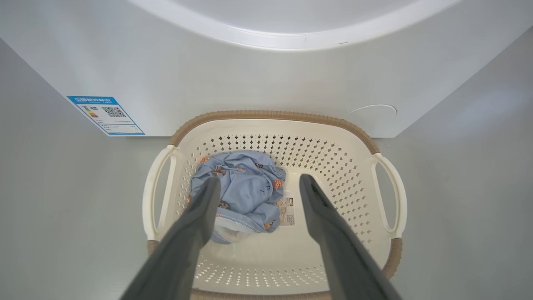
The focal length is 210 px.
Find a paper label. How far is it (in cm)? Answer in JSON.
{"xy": [285, 203], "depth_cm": 36.4}
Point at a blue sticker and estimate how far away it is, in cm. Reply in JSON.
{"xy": [100, 108], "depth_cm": 28.6}
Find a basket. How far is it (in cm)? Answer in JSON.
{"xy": [267, 267], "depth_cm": 30.1}
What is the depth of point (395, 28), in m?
0.207
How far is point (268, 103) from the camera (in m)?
0.301
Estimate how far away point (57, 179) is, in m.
0.332
